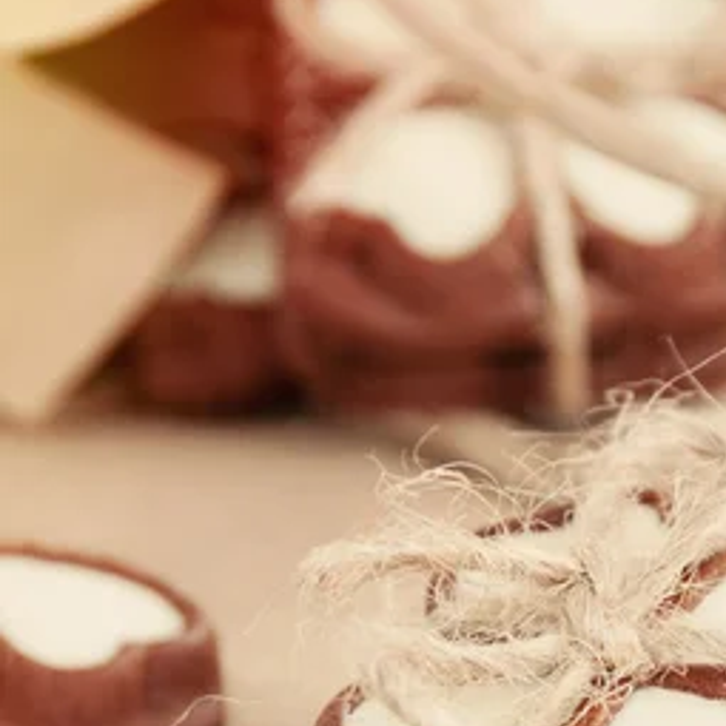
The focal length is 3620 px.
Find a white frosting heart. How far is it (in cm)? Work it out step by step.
Location: (425, 180)
Endpoints: (303, 180), (516, 180)
Span in the image = 516 − 303 = 213 px
True span ≈ 2.5 cm
Depth = focal length × true span ÷ span in the image = 3620 × 2.5 ÷ 213 = 42.5 cm
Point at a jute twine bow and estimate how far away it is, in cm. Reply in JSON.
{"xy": [619, 593], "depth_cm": 30.9}
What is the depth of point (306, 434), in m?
0.454
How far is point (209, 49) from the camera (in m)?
0.455
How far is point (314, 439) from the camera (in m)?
0.452
